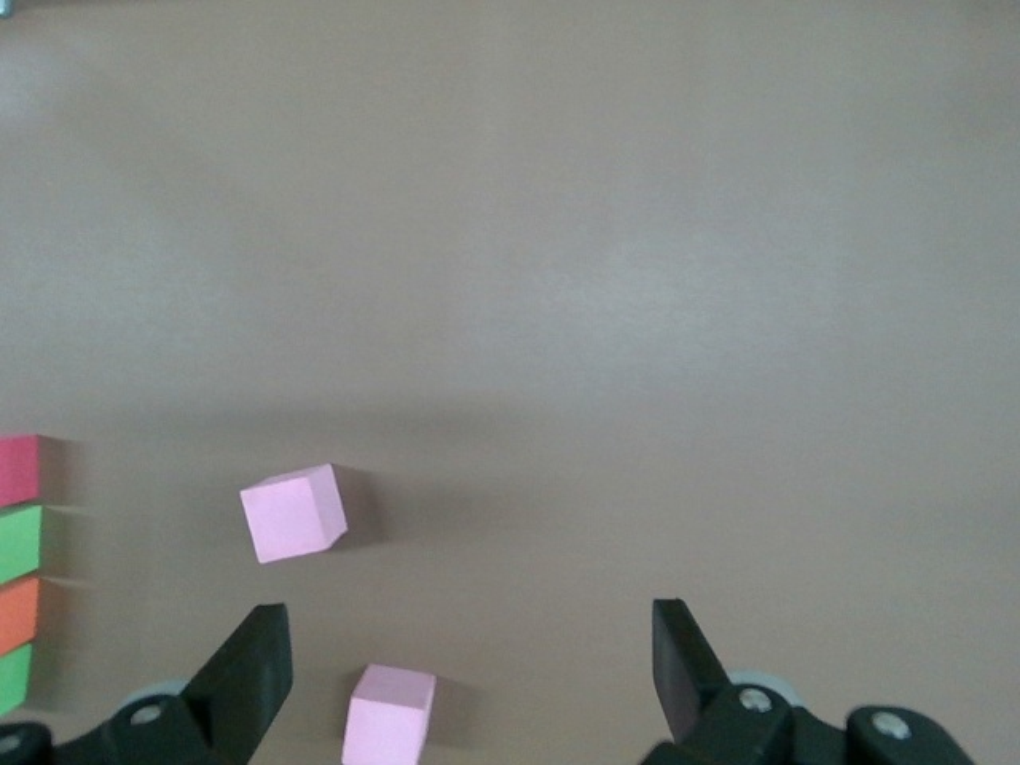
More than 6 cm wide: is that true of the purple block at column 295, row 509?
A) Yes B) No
A
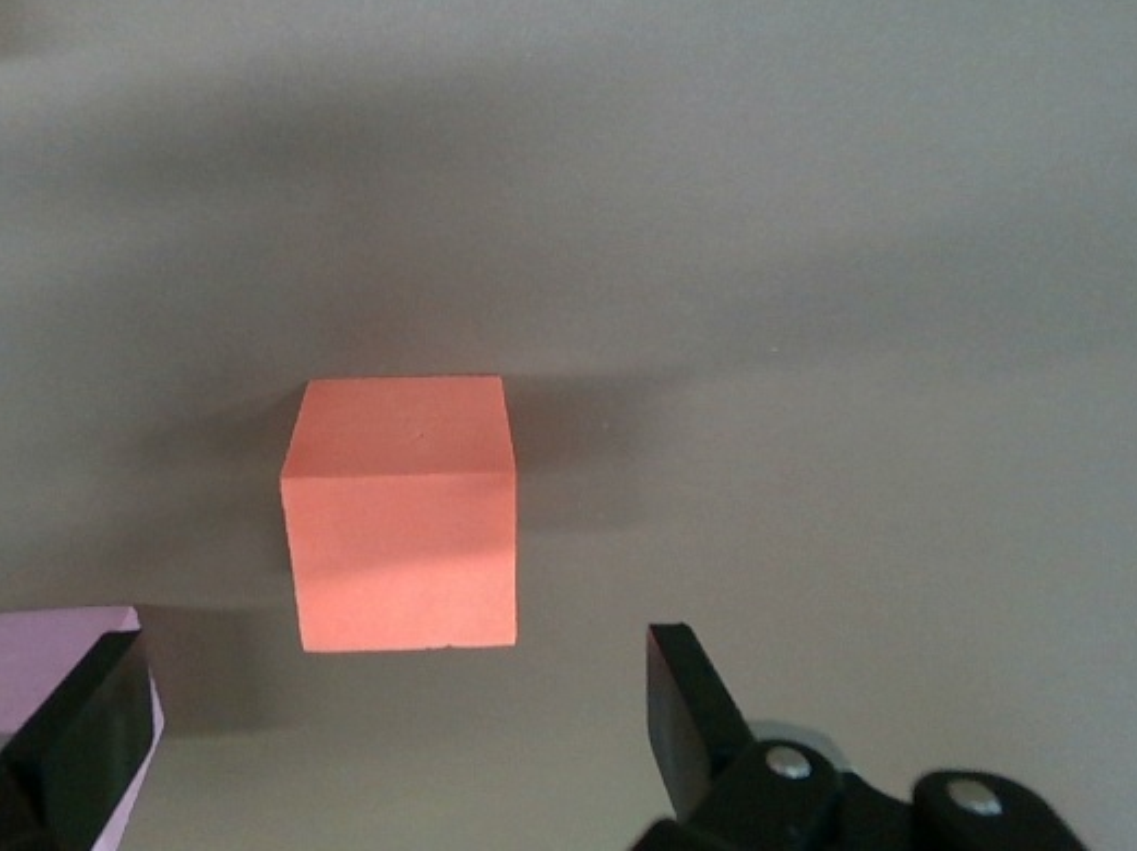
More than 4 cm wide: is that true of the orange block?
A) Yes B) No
A
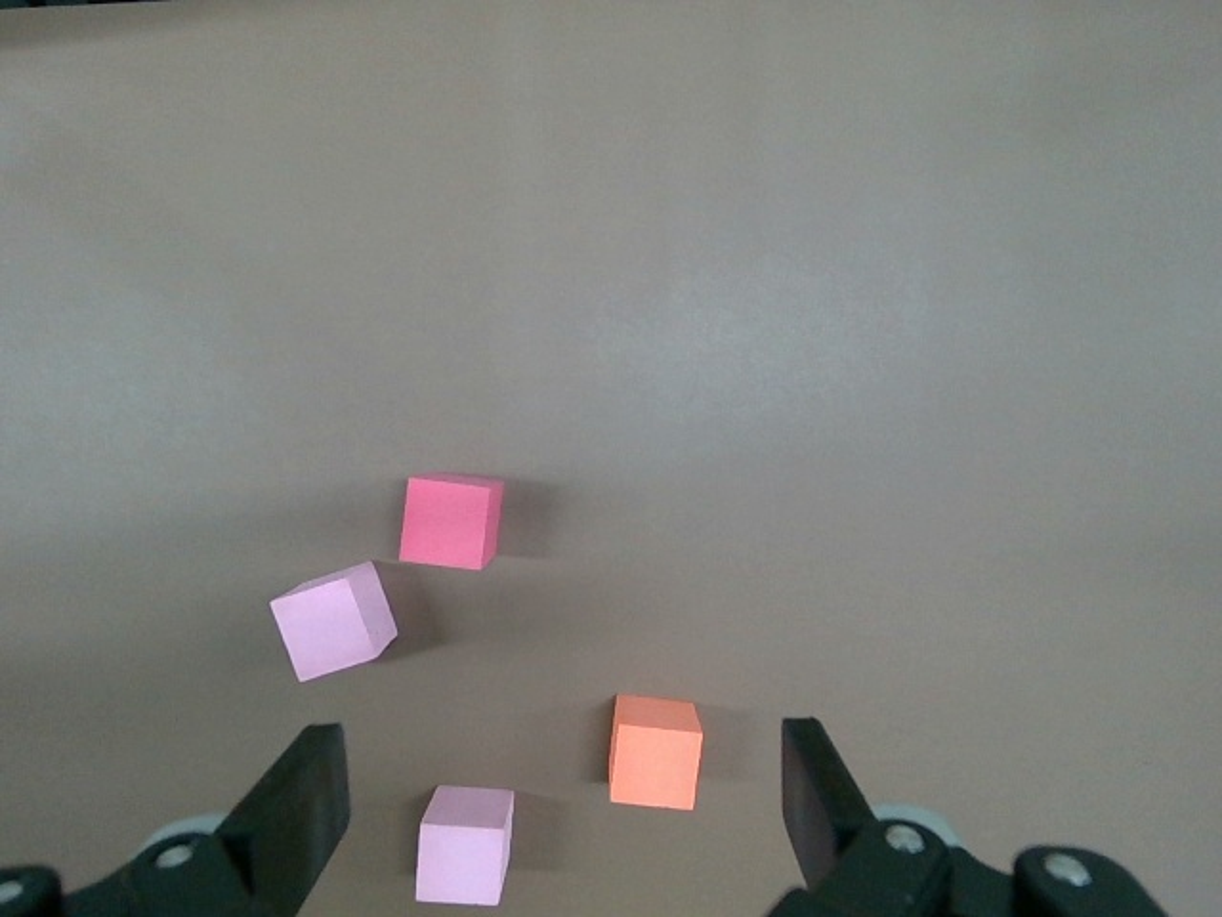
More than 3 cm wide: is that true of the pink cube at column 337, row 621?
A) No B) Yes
B
